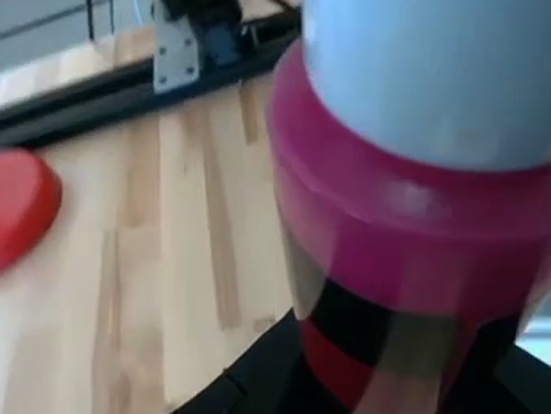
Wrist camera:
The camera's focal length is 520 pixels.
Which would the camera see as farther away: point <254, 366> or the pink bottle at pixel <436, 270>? point <254, 366>
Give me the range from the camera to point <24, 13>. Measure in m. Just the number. 2.845
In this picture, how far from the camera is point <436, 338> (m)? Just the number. 0.059
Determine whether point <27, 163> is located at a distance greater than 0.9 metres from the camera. nope
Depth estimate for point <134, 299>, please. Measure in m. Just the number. 0.427
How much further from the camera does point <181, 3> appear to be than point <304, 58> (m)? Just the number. 0.433
